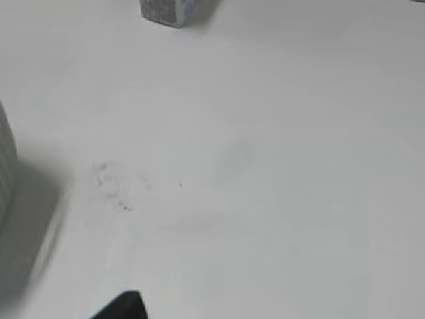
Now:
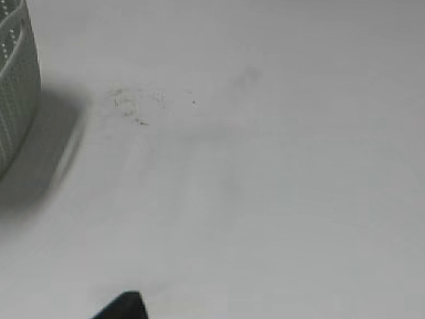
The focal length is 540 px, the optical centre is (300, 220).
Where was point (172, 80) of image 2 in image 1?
[160, 150]
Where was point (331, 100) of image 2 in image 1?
[322, 184]
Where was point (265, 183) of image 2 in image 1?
[246, 287]
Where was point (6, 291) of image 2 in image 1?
out of view
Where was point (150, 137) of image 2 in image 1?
[133, 224]
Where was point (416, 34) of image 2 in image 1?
[419, 100]
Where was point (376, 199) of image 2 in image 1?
[356, 311]
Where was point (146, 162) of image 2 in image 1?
[127, 257]
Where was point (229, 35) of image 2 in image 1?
[222, 93]
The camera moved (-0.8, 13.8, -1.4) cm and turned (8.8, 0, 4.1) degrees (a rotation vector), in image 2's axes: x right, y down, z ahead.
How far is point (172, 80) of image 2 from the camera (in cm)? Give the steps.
Same point in image 1: (160, 150)
Lens distortion: small
Corrected for the turn = (160, 150) rotated by (-8.8, 0, -4.1) degrees = (159, 243)
Parallax in y = 243 − 80 = 163 px
Pixels from centre = 243 − 220 = 23 px
Depth = (focal length × move down − pixels from centre × move ahead) / parallax = (540 × 13.8 − 23 × (-1.4)) / 163 = (7452 − (-32.2)) / 163 = 7484.2 / 163 = 45.9 cm
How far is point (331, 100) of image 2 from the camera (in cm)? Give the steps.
Same point in image 1: (322, 184)
Lens distortion: small
Corrected for the turn = (322, 184) rotated by (-8.8, 0, -4.1) degrees = (322, 266)
Parallax in y = 266 − 100 = 166 px
Pixels from centre = 266 − 220 = 46 px
Depth = (focal length × move down − pixels from centre × move ahead) / parallax = (540 × 13.8 − 46 × (-1.4)) / 166 = (7452 − (-64.4)) / 166 = 7516.4 / 166 = 45.3 cm
